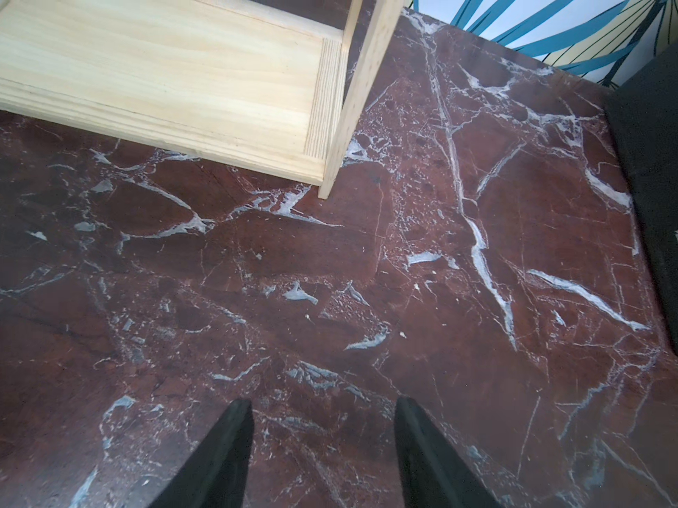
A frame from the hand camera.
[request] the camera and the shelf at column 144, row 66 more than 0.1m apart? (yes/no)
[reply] Yes.
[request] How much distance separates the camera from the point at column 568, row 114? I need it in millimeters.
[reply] It's about 394mm away.
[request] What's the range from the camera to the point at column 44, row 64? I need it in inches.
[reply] 8.0in from the camera.
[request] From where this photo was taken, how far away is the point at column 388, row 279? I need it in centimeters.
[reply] Approximately 23.9cm.
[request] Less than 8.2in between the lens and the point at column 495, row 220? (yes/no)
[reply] No.
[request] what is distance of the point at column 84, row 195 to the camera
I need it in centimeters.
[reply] 19.8cm from the camera.
